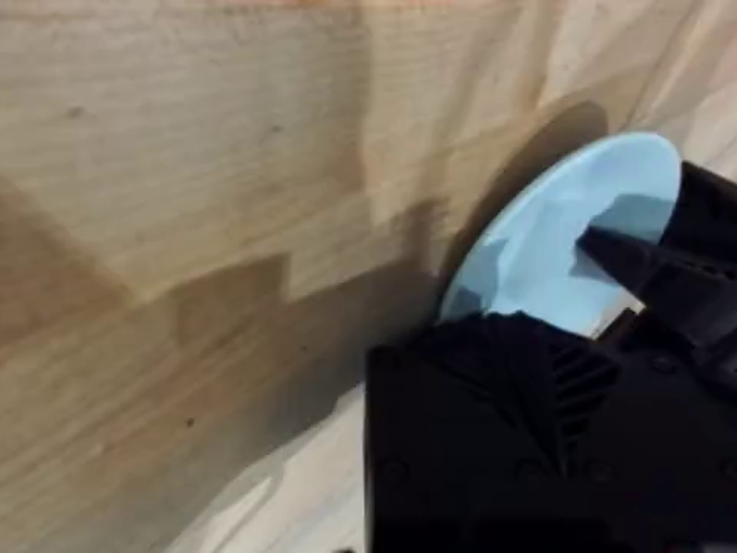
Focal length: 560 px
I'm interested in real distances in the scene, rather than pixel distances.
Between the point at 581,404 and the point at 378,203, how far is it? Answer: 7.5 cm
From where this photo was taken, how far away is the point at 346,163? Answer: 11.7 cm
the depth at the point at 221,102? Answer: 8.6 cm
what is distance of the point at 490,57 to the camera Answer: 13.6 cm
